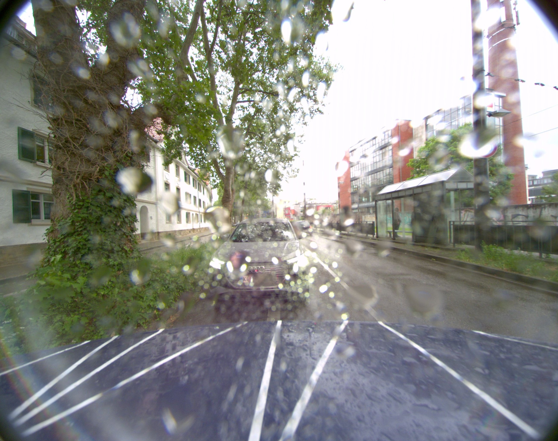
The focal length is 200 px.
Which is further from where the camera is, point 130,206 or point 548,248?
point 548,248

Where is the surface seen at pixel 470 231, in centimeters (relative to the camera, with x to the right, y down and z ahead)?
(657, 30, 678)

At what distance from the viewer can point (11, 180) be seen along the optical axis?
872cm

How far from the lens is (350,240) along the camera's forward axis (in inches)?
543

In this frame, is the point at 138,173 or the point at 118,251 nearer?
the point at 118,251

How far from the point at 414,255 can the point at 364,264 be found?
2.37 metres

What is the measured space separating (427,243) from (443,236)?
0.71m

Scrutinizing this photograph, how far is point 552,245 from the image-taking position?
16.4 feet

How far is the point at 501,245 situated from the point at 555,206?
9730mm

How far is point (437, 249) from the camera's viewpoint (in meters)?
7.91

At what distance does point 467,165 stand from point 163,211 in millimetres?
34695

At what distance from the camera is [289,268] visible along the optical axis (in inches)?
126

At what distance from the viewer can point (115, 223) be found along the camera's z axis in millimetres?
3168

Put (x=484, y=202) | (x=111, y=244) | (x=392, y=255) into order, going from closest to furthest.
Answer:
(x=111, y=244)
(x=392, y=255)
(x=484, y=202)

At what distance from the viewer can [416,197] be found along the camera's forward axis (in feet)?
29.1

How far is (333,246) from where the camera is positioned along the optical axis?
461 inches

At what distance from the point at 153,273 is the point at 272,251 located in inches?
87.1

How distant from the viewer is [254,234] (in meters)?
5.62

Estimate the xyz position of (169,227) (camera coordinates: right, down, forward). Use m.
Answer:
(-12.58, 0.60, 22.31)

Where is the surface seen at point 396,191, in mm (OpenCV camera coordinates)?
(6135, -1619, 10288)

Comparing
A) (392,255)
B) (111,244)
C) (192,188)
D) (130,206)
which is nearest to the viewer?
(111,244)

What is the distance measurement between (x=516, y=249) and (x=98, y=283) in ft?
32.4

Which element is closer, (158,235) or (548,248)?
(548,248)
